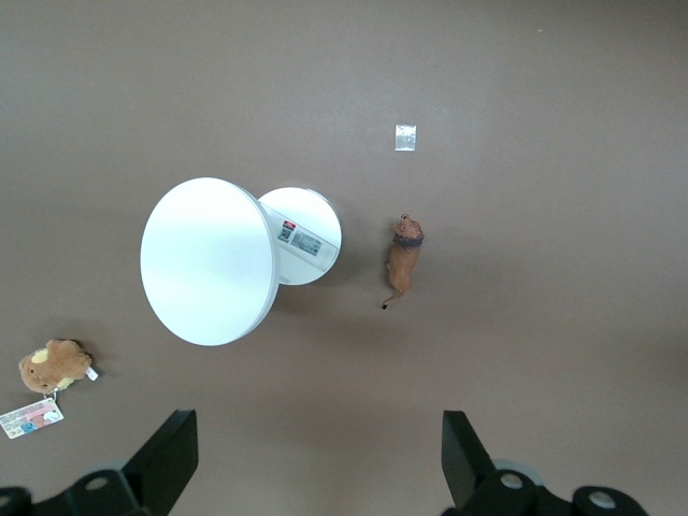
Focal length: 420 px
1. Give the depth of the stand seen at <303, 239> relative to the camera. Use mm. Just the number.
503
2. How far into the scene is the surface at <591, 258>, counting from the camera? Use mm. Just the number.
528
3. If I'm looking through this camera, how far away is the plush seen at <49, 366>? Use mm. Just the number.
535
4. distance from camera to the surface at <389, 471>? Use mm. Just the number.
594
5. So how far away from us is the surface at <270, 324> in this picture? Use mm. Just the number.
552
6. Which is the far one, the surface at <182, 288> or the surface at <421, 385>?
surface at <421, 385>
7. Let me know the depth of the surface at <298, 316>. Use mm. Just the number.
549
